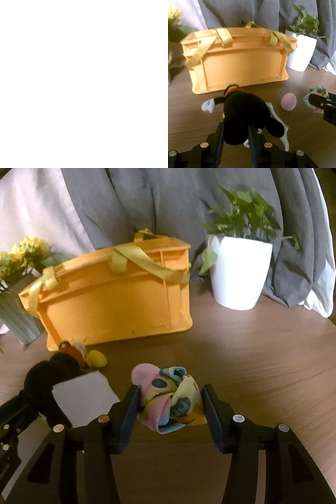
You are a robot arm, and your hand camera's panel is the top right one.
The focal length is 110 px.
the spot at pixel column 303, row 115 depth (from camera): 232 mm
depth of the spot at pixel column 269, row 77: 318 mm
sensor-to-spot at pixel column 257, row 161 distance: 59 mm
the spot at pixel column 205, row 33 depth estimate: 315 mm
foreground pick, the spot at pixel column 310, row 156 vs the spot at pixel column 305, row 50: The spot at pixel column 310, row 156
